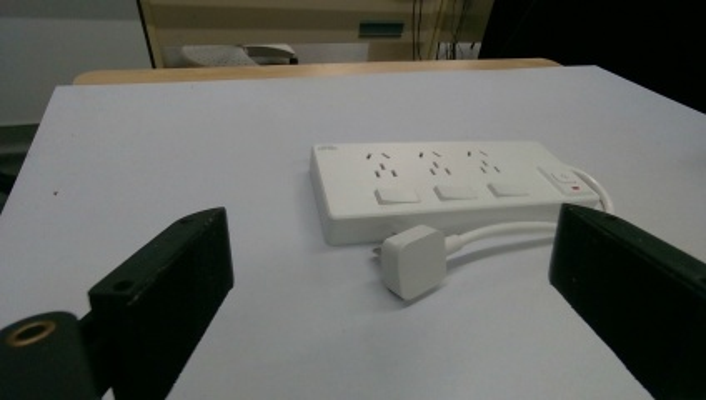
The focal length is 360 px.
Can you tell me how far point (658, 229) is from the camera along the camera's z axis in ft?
0.969

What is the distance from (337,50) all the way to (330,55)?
10.4cm

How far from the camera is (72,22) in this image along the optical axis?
1.106m

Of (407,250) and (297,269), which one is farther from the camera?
(297,269)

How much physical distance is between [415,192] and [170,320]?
0.651ft

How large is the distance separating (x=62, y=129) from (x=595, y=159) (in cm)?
50.5

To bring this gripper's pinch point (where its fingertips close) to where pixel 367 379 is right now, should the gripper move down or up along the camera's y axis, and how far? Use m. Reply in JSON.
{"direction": "down", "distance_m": 0.079}

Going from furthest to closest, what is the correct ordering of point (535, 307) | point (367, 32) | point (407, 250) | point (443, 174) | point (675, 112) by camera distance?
point (367, 32), point (675, 112), point (443, 174), point (535, 307), point (407, 250)

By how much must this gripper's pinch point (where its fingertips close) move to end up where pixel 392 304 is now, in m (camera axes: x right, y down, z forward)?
(0.013, 0.052, 0.095)

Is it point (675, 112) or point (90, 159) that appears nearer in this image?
point (90, 159)

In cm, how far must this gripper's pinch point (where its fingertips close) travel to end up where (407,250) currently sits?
8.8

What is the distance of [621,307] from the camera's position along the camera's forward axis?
76mm

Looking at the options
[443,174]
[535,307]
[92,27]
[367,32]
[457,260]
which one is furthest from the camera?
[367,32]

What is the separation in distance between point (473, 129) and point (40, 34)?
1.360 meters

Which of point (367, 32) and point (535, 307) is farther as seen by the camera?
point (367, 32)

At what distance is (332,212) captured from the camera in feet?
0.743

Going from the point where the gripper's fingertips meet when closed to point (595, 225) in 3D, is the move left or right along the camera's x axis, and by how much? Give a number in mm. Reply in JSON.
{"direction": "right", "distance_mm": 47}

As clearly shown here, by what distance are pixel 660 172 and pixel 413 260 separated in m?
0.337

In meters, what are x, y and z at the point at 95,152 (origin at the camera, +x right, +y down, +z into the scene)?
(-0.204, -0.038, 0.284)

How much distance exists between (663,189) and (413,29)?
4.794 feet

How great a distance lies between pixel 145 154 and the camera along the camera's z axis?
0.949ft

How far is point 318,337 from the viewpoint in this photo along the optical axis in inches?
7.36

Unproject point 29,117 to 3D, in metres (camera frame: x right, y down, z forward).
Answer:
(-1.088, -0.278, 1.204)

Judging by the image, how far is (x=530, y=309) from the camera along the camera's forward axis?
0.216 meters

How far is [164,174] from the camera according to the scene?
0.894 ft

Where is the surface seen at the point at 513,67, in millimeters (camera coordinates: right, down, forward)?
(287, -238, 644)

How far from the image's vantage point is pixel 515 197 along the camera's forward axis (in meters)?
0.263
